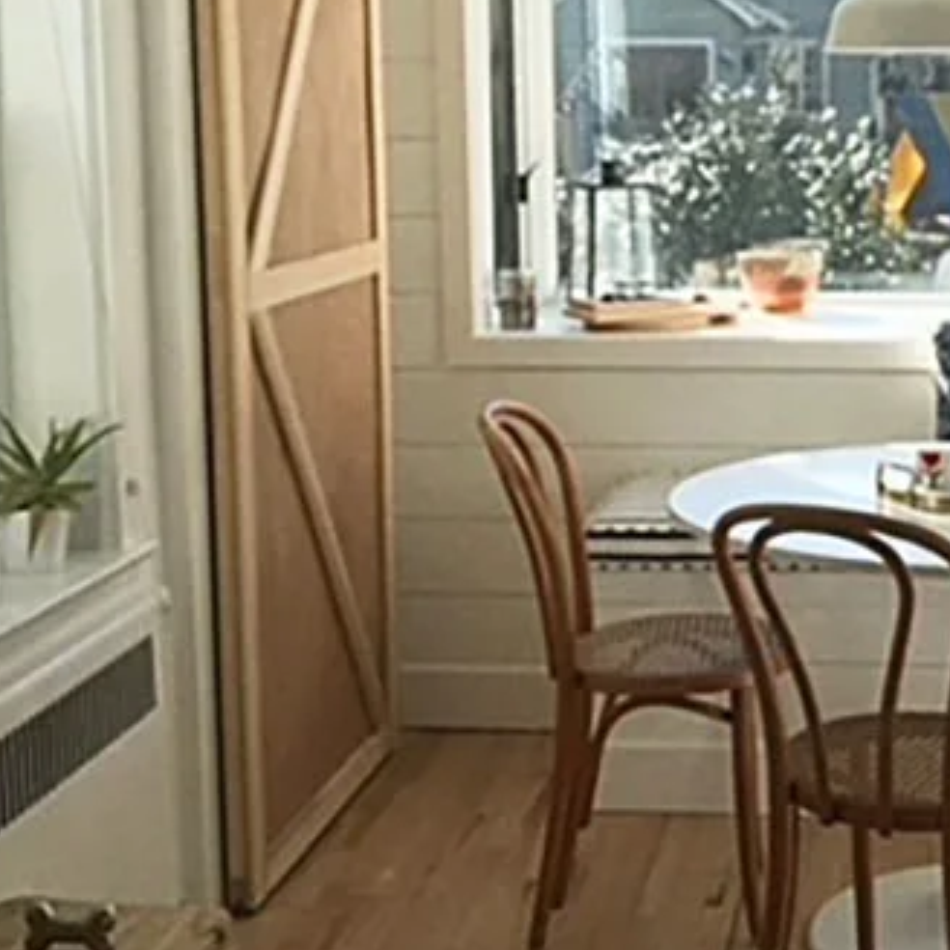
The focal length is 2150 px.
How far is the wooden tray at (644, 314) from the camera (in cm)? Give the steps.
Edge pixels: (572, 314), (736, 315)
Actual size ~ 36.7 cm
Size in pixels = sqrt((736 - 572)**2 + (315 - 314)**2) = 164 px
Distance from the camera = focal length * actual size / size in pixels = 2150 * 36.7 / 164 = 481.1 cm
